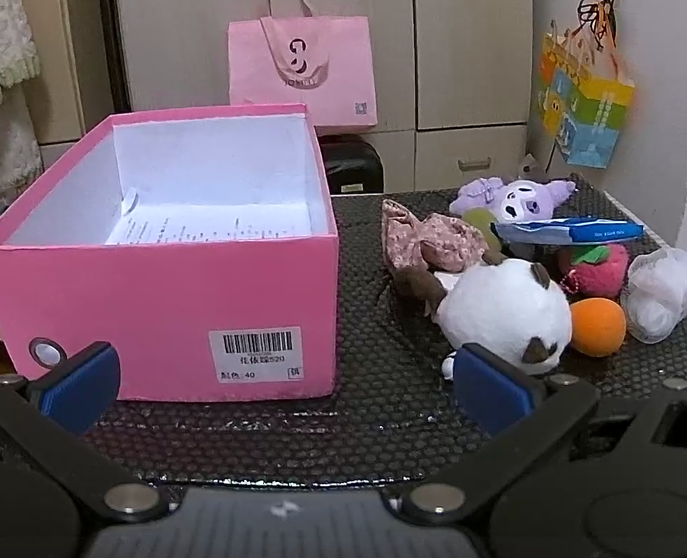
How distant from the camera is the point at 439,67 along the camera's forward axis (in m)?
1.214

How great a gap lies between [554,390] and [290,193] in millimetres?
452

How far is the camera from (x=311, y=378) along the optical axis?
295 millimetres

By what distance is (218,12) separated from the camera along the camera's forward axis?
1.038 meters

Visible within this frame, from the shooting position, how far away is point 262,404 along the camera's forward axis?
0.301 meters

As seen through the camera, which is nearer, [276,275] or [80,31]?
[276,275]

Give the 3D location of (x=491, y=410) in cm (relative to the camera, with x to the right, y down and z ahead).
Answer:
(3.4, 3.1, 11.5)

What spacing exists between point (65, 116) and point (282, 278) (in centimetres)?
122.1

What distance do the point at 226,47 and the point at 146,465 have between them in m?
1.051

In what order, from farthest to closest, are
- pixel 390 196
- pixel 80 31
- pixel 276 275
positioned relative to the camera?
1. pixel 80 31
2. pixel 390 196
3. pixel 276 275

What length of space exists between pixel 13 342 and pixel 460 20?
1229mm

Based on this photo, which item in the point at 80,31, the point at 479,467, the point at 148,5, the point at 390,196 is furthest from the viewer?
the point at 80,31

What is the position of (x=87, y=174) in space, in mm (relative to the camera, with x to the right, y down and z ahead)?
(-222, -89, 410)

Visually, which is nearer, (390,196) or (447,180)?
(390,196)

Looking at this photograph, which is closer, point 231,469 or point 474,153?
point 231,469

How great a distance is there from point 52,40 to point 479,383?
135.5 cm

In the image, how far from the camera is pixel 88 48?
1.169 metres

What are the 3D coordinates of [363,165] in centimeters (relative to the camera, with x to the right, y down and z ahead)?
(4.3, -23.6, 107.4)

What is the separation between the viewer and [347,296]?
40.2 centimetres

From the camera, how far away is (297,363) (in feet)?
0.945

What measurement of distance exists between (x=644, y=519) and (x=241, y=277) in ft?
0.724

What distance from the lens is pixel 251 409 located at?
298 mm

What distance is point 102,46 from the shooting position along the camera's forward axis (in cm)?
123.6
